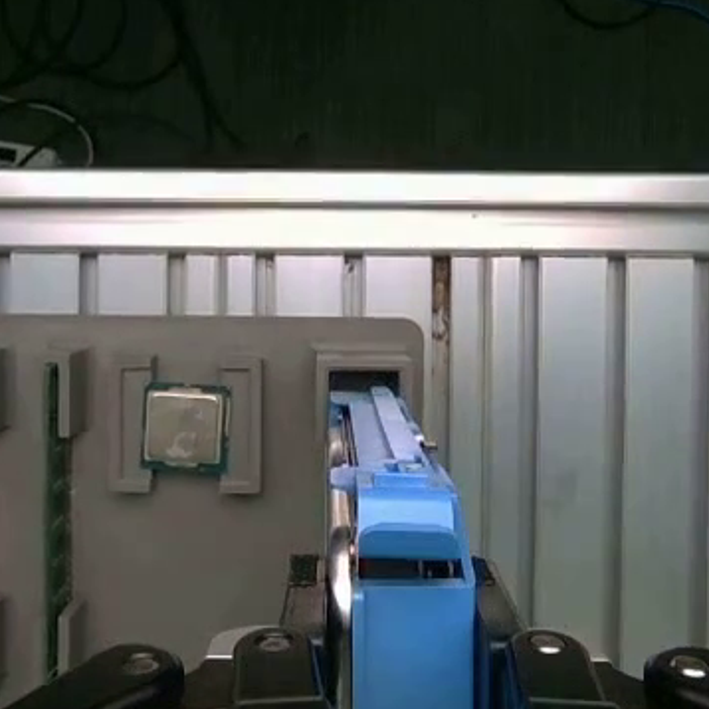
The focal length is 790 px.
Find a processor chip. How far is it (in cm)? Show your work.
Pixel: (187, 416)
Edge pixels: (183, 467), (188, 384)
Size in the image = √((188 - 183)² + (467 - 384)²) = 83 px
True size ≈ 3.6 cm
Depth = focal length · true size / size in the image = 790 · 3.6 / 83 = 34.3 cm
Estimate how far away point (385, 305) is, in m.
0.356
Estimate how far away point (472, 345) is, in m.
0.357
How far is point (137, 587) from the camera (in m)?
0.345
